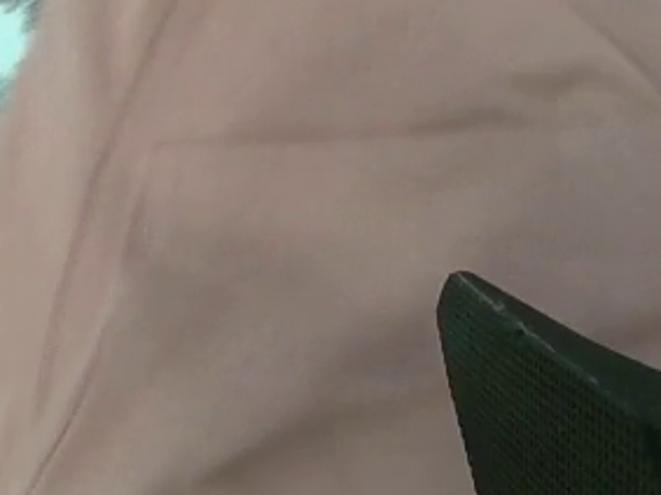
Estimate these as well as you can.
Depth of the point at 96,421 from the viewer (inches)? The depth is 10.3 inches.
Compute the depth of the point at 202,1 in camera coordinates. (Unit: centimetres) I'd say 25.5 centimetres.
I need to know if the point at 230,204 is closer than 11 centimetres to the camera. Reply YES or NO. NO
